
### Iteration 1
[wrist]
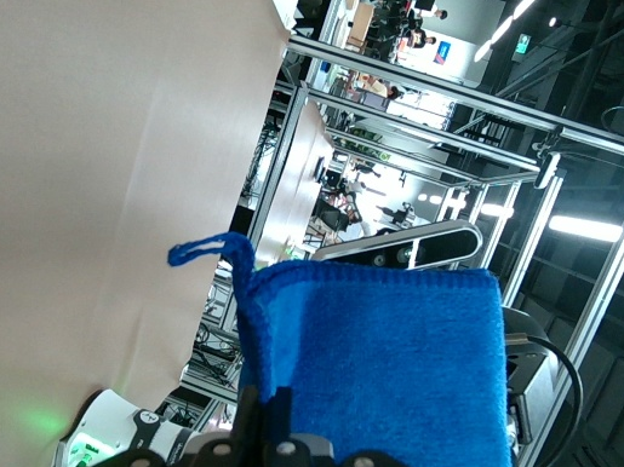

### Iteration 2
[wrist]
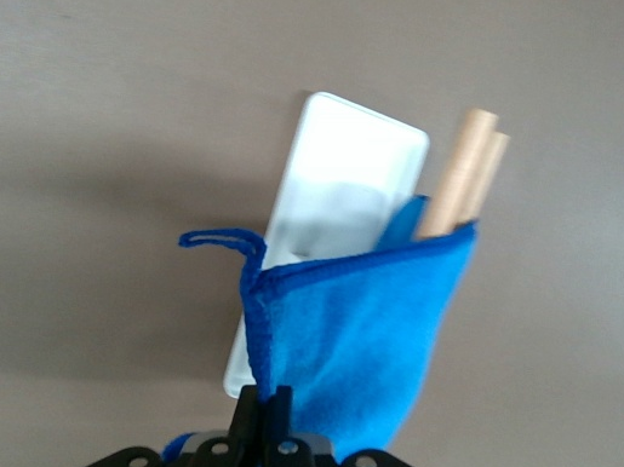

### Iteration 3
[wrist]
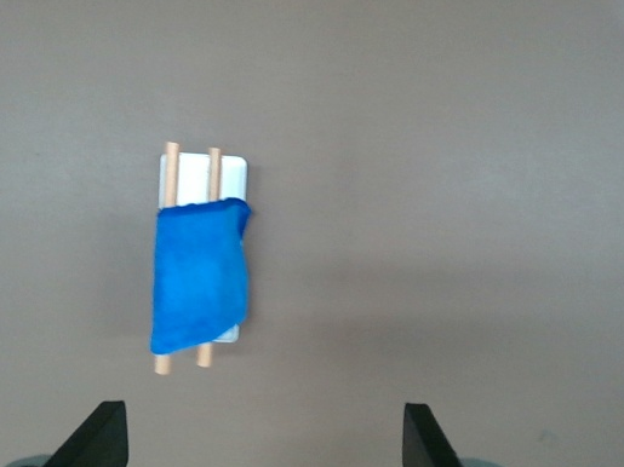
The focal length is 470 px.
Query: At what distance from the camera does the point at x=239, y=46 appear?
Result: approximately 59.8 cm
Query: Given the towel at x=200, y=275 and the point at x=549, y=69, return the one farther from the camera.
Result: the point at x=549, y=69
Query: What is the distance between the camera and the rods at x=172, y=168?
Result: approximately 46.5 cm
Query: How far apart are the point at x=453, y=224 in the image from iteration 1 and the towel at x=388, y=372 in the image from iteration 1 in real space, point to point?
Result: approximately 15.9 cm
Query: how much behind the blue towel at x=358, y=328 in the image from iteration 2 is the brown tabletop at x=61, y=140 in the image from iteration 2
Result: approximately 4.7 cm
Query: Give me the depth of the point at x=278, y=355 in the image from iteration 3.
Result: approximately 62.3 cm
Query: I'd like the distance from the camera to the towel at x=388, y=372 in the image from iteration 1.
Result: approximately 18.8 cm
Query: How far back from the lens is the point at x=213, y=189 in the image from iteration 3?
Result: approximately 50.1 cm
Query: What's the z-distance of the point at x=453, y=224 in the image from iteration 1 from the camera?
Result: approximately 32.0 cm
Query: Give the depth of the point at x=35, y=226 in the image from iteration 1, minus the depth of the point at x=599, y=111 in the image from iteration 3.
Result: -9.1 cm
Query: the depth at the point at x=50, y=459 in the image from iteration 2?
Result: approximately 32.0 cm
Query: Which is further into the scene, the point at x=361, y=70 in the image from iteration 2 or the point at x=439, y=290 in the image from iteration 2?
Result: the point at x=361, y=70 in the image from iteration 2
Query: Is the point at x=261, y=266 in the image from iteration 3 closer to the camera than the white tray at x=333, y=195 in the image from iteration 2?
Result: no
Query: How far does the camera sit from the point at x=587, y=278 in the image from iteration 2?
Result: approximately 52.4 cm
